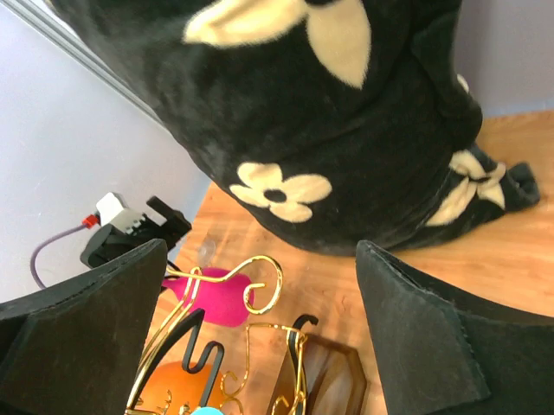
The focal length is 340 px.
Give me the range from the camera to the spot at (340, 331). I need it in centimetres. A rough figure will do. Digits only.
51
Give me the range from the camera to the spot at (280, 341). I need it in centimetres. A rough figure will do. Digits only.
57
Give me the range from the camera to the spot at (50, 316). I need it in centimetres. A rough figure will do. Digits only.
7
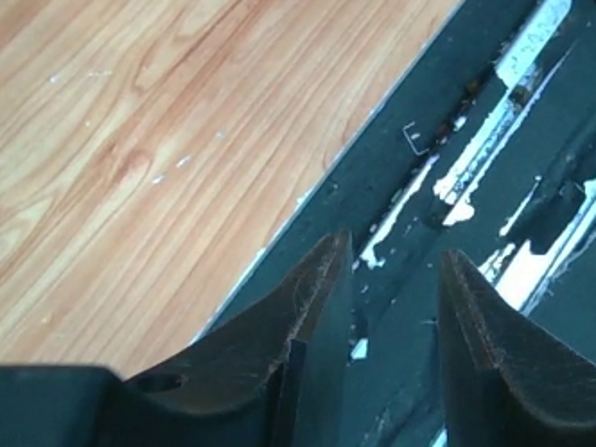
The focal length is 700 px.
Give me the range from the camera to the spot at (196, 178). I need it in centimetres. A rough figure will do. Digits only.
26
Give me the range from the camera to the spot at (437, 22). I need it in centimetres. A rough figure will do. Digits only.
27
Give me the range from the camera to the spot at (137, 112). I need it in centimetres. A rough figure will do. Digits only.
26
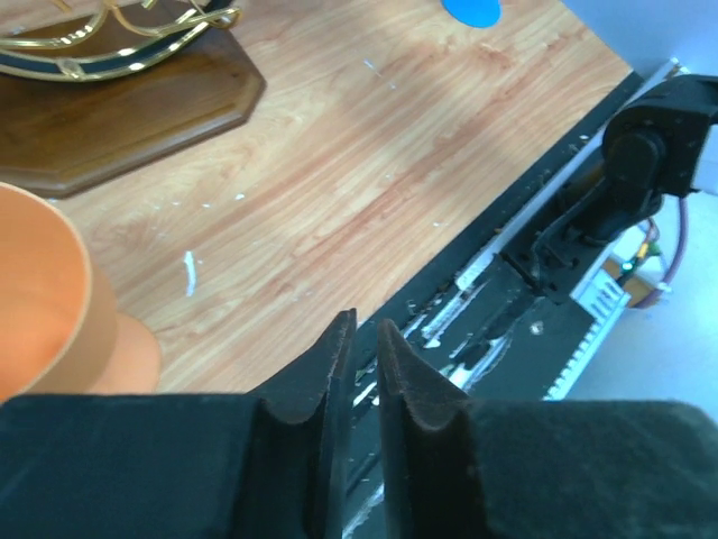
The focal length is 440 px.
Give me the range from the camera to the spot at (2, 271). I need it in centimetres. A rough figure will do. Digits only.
19
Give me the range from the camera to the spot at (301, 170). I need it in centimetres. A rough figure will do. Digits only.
36
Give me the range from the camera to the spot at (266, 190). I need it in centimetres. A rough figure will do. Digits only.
35
